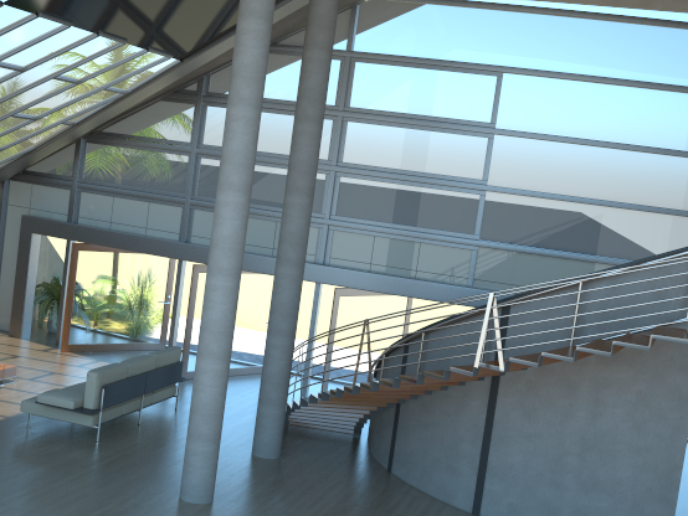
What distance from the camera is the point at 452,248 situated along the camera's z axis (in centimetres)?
1765

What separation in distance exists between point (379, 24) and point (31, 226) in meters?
7.38

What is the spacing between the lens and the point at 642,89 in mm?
17075

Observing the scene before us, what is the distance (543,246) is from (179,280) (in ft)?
20.3

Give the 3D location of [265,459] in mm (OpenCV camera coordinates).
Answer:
(-1024, 2620, 14241)

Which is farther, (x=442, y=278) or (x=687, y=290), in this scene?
(x=442, y=278)

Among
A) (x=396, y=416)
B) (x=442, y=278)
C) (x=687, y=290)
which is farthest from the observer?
(x=442, y=278)

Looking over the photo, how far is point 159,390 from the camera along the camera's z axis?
15.7m

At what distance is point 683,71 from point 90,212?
406 inches

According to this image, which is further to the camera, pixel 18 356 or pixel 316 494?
pixel 18 356

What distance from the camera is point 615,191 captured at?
17.2 meters

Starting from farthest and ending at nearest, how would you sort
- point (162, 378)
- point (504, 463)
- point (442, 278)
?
point (442, 278)
point (162, 378)
point (504, 463)

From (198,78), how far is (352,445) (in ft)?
23.0

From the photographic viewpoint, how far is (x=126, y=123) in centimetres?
1937

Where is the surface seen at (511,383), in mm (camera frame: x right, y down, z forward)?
(1925, 1457, 12797)

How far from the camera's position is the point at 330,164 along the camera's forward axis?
1804 centimetres

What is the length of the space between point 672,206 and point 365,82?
5.16 metres

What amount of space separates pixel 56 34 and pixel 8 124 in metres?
3.78

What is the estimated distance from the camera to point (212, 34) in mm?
16484

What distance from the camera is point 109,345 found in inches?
792

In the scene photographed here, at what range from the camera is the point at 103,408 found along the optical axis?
13942 mm

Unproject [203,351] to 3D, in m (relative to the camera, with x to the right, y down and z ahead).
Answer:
(-1.54, 1.02, 11.95)

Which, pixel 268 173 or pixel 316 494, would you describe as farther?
pixel 268 173
